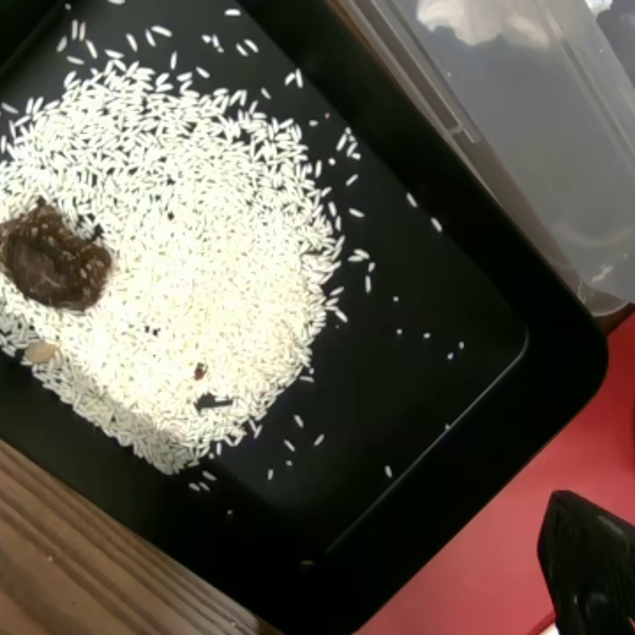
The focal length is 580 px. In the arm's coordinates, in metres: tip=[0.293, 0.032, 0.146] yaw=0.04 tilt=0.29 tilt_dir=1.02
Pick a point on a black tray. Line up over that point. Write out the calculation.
Black tray: pixel (314, 538)
Going straight down, the gripper lands at: (206, 321)
Error right in the image ≈ 0.053 m
Error up in the image ≈ -0.113 m
Image right, in the arm's axes = (cos(yaw), sin(yaw)) = (cos(0.04), sin(0.04)) = (0.999, 0.040)
Image up, in the arm's axes = (-sin(yaw), cos(yaw)) = (-0.040, 0.999)
Move = error right × image right + error up × image up = 0.053 × (0.999, 0.040) + (-0.113) × (-0.040, 0.999) = (0.057, -0.111) m
New position = tip + move = (0.293, 0.032) + (0.057, -0.111) = (0.350, -0.079) m
Length of the move = √(0.057² + (-0.111)²) = 0.125 m
Lined up to begin with (within 0.02 m)? 0.125 ≥ 0.02, so no
